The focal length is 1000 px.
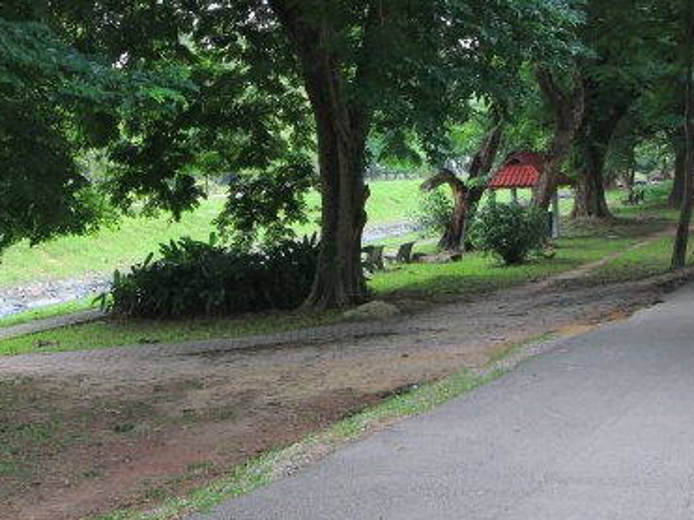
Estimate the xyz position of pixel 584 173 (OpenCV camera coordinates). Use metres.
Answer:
(8.48, -3.12, 35.34)

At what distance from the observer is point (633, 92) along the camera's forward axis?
30.8 meters

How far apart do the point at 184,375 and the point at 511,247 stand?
520 inches

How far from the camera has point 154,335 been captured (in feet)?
55.7

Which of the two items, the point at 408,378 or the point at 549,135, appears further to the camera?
the point at 549,135

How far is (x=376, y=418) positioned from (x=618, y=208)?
4105 cm

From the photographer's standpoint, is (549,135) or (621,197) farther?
(621,197)

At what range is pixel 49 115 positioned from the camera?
506 inches

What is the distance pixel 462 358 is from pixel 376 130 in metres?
8.48

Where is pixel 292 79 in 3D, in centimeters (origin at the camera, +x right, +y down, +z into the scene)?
(-101, -338, 1846)

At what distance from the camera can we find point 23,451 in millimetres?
8636

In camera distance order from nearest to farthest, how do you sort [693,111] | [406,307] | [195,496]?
1. [195,496]
2. [406,307]
3. [693,111]

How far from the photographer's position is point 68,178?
1367 cm

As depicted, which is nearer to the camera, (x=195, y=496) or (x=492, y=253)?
(x=195, y=496)

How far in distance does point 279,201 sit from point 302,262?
4.81 ft

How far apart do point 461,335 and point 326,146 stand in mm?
4988

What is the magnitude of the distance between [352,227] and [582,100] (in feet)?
36.7

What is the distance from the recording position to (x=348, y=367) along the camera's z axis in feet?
38.4

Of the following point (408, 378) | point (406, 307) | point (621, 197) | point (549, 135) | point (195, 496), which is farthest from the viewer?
point (621, 197)

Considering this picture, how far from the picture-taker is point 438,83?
15.7m

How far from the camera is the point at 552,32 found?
50.1 ft

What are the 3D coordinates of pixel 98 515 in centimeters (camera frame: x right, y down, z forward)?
(-160, 163, 663)

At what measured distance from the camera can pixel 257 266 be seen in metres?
19.2
